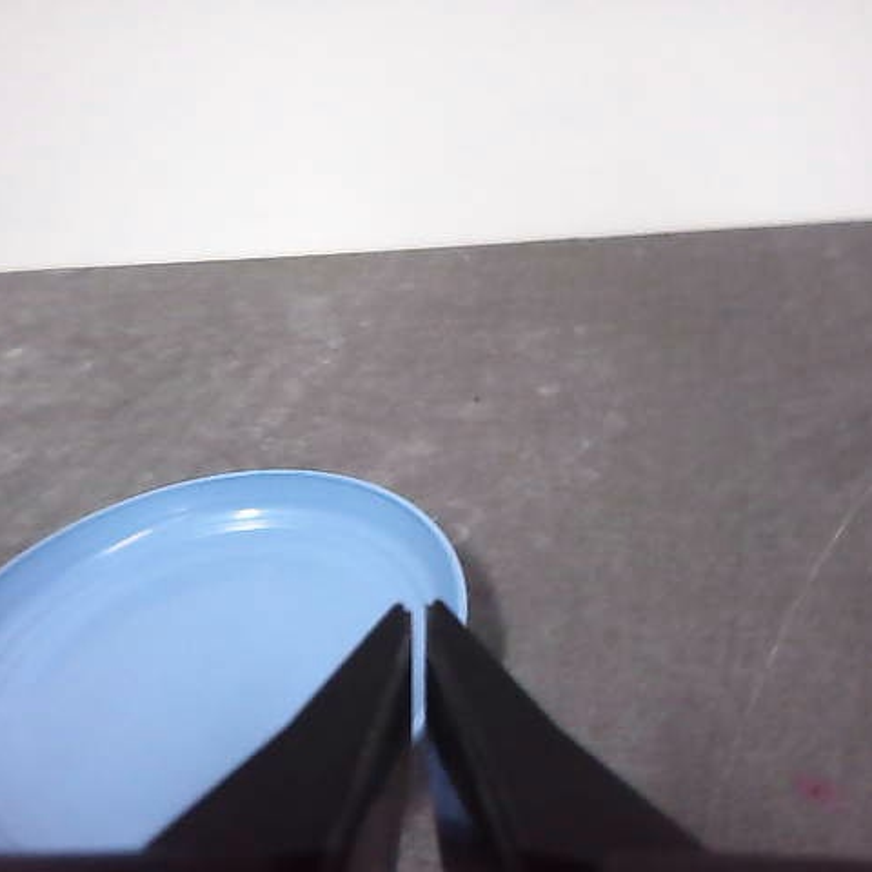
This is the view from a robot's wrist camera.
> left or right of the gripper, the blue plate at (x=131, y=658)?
Left.
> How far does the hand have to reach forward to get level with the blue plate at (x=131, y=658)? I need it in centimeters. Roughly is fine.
16 centimeters.
